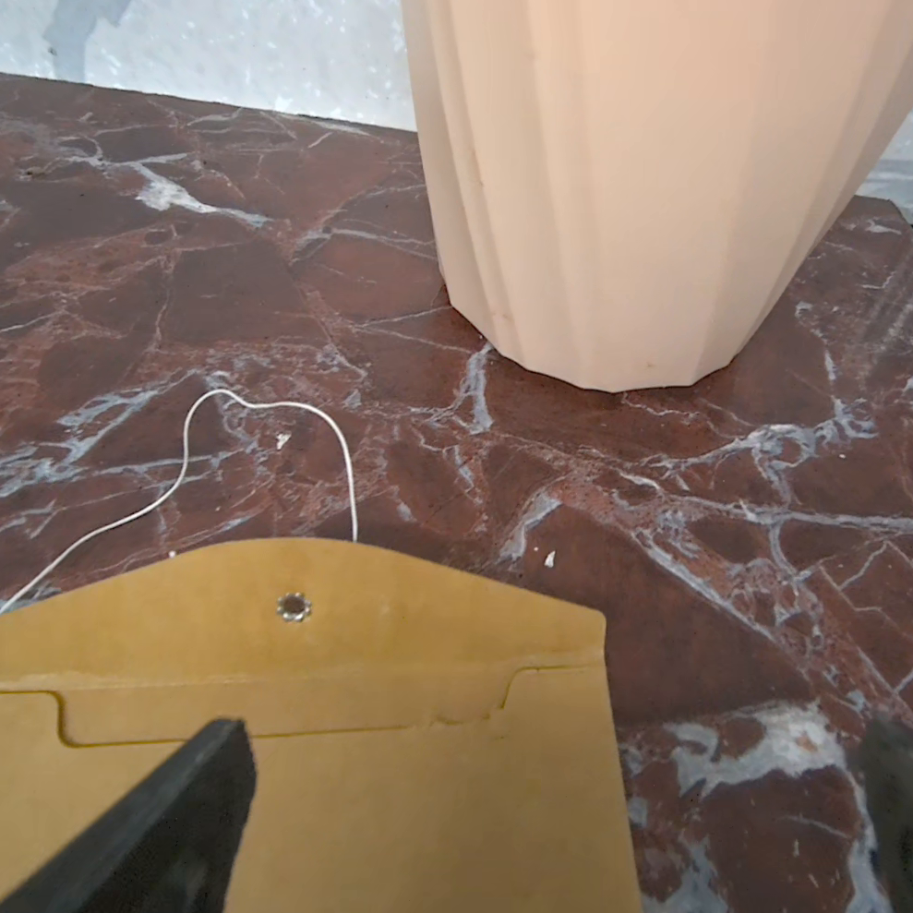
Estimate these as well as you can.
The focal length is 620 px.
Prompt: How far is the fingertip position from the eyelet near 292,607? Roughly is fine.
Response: 0.10m

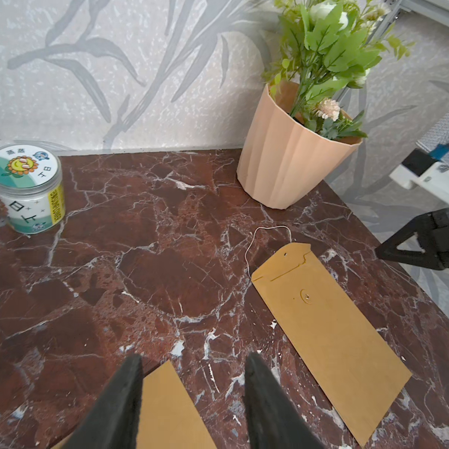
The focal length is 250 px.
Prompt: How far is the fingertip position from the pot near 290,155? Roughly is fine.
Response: 0.42m

